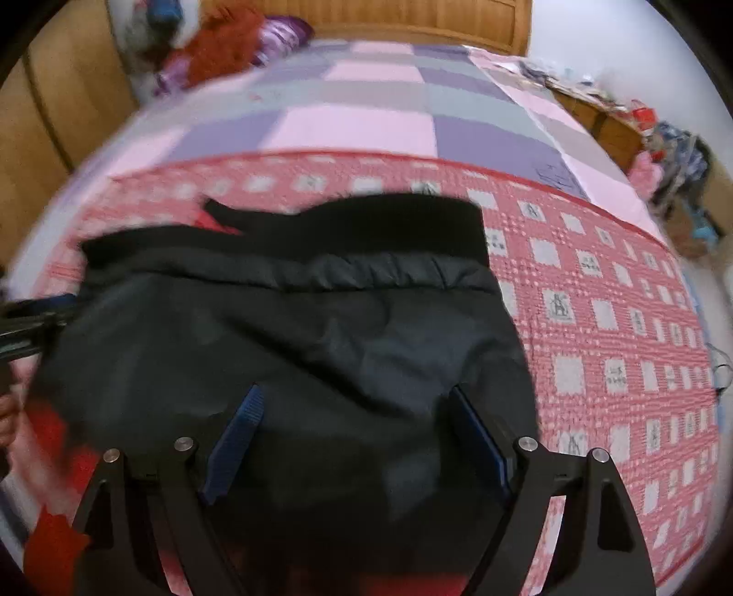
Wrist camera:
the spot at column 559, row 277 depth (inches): 10.9
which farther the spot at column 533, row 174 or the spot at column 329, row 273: spot at column 533, row 174
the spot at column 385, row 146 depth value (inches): 16.3
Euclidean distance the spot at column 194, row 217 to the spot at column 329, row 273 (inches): 11.1
